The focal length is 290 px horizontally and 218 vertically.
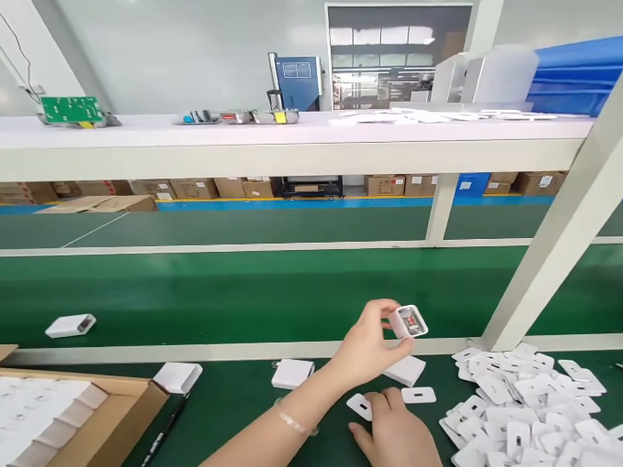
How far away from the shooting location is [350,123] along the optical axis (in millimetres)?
310

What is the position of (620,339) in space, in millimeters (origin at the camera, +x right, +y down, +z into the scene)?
(562, 254, 435)

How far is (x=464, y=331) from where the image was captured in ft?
3.111

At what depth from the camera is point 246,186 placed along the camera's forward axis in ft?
11.739

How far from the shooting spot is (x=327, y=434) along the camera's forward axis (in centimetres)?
36.8

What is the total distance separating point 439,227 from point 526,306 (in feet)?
1.472

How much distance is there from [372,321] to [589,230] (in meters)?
0.284

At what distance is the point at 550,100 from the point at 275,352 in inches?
30.04

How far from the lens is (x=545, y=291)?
0.345 meters

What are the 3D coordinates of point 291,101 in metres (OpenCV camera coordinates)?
(-0.165, -1.649, 2.978)

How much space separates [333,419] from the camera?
1.254 ft

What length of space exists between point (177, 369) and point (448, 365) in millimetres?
443

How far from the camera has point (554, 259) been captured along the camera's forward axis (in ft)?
1.021

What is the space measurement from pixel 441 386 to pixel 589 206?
386 millimetres

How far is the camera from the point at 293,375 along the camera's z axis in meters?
0.436

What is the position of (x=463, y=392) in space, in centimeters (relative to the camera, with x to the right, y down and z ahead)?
(22.7, 31.7, 38.3)

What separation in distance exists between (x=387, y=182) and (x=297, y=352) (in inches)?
121.30

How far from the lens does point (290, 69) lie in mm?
2737
